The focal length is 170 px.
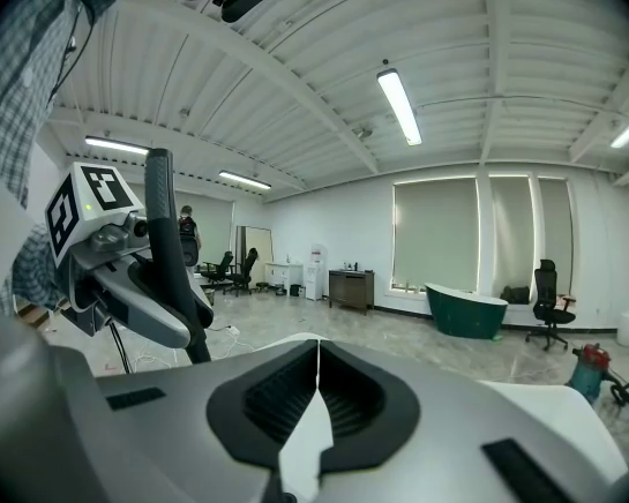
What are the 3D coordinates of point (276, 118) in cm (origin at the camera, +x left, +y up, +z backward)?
(55.8, 193.3, -214.5)

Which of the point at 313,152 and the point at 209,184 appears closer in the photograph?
the point at 313,152

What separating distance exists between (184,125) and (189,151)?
3.030ft

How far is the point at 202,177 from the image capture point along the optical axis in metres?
4.065

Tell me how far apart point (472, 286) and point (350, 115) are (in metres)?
3.521

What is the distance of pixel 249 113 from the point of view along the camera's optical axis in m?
2.015

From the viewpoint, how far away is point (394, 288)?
11.108 ft

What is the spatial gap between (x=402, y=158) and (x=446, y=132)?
102.8 centimetres

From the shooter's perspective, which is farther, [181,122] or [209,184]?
[209,184]

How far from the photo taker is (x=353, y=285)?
3.270 metres

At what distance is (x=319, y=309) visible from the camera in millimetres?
3438

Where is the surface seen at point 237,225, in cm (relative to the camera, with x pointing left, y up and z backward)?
(243.0, 81.7, -520.0)

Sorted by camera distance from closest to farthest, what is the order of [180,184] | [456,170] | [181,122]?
1. [181,122]
2. [456,170]
3. [180,184]

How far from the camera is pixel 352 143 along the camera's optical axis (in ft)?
7.876

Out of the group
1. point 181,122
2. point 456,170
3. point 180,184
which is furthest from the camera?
point 180,184

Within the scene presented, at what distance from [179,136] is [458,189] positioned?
5.134 metres

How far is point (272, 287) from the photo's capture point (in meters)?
4.994

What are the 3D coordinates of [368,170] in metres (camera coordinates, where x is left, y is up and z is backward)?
(-1.138, 1.720, -3.391)

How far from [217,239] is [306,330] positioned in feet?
13.387

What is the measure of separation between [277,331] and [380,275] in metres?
2.350

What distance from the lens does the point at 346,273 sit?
11.018 ft

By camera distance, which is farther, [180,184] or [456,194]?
[180,184]

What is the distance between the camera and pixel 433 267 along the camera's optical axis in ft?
9.716
